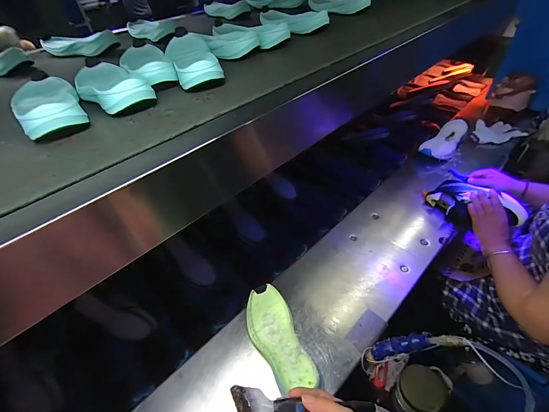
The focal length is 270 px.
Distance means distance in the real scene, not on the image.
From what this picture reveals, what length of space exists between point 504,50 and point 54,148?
1.553 meters

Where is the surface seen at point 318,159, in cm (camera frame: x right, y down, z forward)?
(18.6, -19.4, 114.4)

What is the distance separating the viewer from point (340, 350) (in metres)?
0.535

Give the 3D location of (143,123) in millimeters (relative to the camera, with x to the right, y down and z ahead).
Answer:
(-180, -113, 373)

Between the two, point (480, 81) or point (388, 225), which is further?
point (480, 81)

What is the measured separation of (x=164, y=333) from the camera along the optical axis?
63.7 centimetres

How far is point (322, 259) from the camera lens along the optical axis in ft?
2.279

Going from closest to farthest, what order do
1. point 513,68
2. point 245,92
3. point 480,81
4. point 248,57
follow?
point 245,92 < point 248,57 < point 513,68 < point 480,81

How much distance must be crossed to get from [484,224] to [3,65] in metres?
1.149

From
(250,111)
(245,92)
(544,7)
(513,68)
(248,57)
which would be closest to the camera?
(250,111)

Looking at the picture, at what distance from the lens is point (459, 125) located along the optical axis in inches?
40.29

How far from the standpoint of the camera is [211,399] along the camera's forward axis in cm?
49.8

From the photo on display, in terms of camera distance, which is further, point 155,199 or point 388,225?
point 388,225

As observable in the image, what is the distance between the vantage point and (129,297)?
62.9 centimetres

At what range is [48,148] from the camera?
1.116ft

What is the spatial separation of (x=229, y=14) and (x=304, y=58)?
1.727 ft

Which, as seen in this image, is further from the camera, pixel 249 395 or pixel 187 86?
pixel 187 86

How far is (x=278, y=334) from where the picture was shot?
0.547m

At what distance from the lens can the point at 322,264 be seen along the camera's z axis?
26.97 inches

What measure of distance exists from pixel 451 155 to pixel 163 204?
933 mm

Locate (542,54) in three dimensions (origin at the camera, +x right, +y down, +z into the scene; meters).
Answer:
(1.024, -0.576, 1.039)

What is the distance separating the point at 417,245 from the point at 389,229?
0.261ft

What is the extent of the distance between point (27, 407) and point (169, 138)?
2.040 ft
